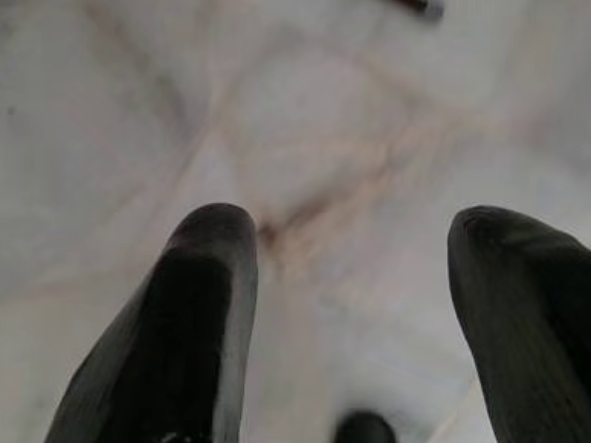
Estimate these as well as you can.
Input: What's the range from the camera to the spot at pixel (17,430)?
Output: Approximately 69.7 cm.
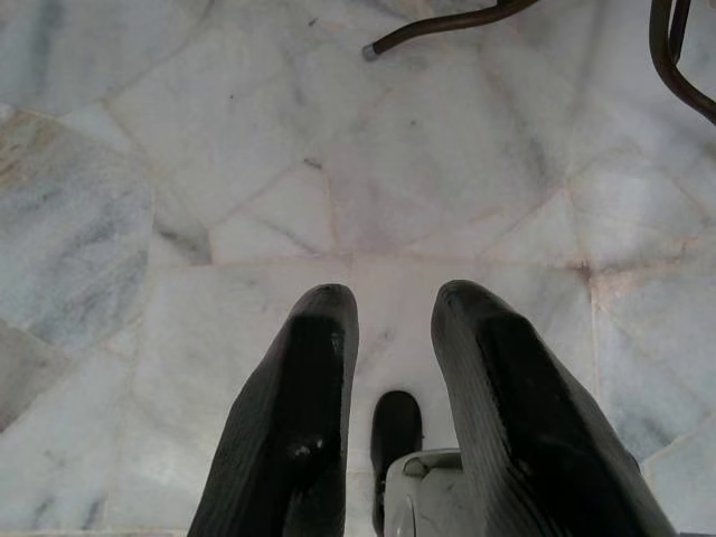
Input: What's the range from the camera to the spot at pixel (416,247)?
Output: Approximately 71.8 cm.
